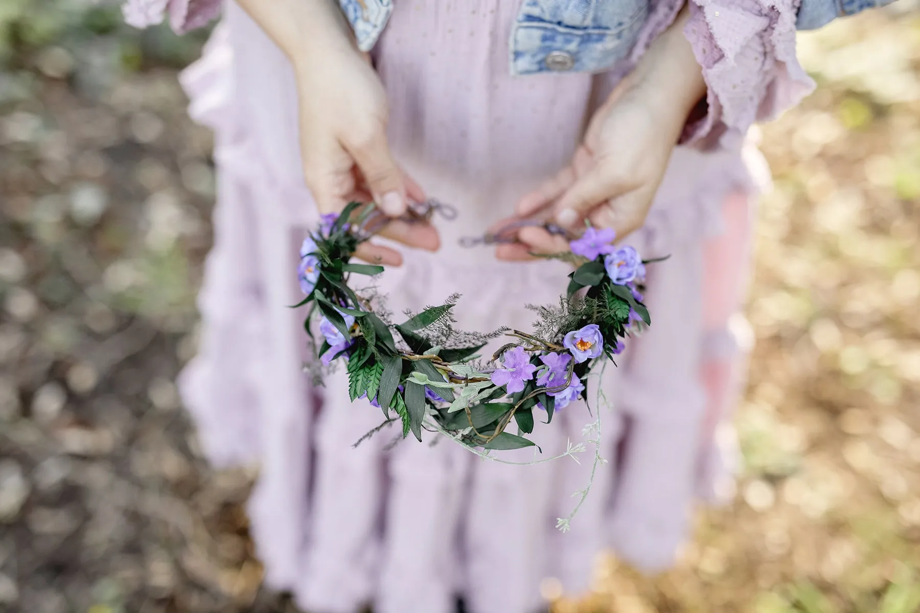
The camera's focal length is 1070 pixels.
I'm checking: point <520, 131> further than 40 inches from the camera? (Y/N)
N

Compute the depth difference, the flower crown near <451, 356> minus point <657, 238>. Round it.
Something like -8 inches.

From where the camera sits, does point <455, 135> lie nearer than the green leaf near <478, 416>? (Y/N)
N

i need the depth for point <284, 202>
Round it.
Looks like 33 inches.

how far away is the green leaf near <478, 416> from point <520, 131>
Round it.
Straight line: 9 inches.

